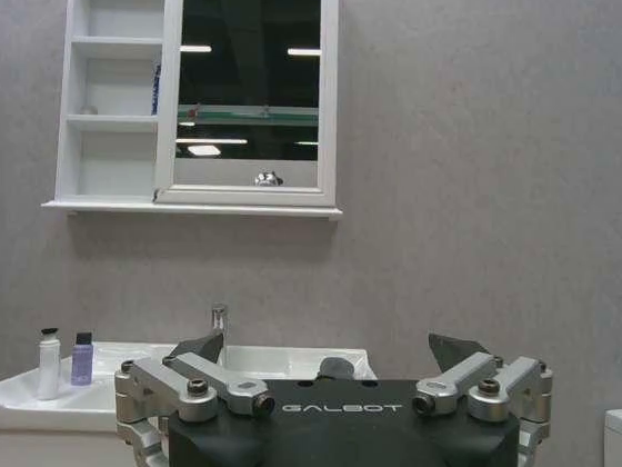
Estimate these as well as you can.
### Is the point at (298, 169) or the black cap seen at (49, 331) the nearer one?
black cap seen at (49, 331)

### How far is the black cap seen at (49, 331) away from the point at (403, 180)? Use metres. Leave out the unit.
0.97

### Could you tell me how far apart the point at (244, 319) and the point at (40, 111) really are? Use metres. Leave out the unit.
0.86

